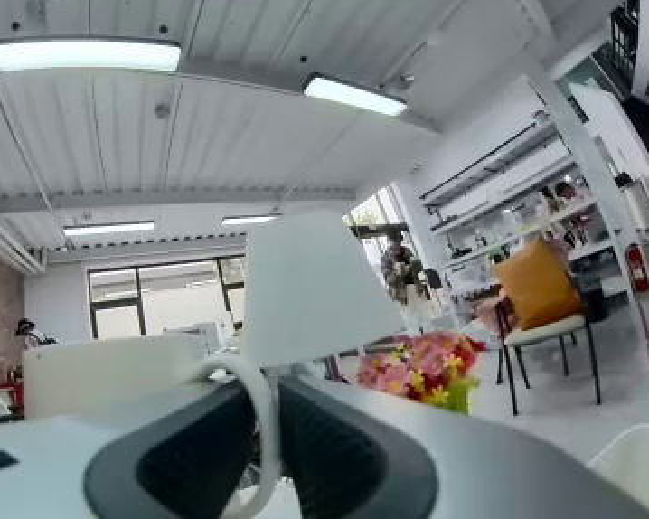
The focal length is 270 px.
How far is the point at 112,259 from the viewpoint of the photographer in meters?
3.95

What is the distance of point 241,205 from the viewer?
4.17m

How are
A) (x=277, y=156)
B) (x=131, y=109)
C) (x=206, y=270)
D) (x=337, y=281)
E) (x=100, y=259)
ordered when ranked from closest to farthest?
(x=337, y=281), (x=131, y=109), (x=277, y=156), (x=100, y=259), (x=206, y=270)

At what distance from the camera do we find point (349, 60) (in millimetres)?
2178

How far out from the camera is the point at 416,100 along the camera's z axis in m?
3.03

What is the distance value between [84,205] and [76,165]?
2.072 feet

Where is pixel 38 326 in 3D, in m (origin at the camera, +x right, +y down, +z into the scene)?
(-4.591, 1.231, 2.919)

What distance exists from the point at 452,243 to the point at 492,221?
715 mm

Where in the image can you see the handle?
[268,422]

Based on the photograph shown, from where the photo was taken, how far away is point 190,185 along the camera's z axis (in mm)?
3194

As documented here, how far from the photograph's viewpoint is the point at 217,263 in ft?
16.84

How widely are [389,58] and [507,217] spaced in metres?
2.19

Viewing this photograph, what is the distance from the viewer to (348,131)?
3189 millimetres

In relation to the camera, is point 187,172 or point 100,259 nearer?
point 187,172

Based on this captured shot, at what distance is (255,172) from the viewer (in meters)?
3.49

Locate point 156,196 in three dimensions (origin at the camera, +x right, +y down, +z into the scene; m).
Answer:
(-2.141, -0.814, 3.000)

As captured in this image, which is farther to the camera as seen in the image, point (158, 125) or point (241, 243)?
point (241, 243)

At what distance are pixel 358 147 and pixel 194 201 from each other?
2415mm
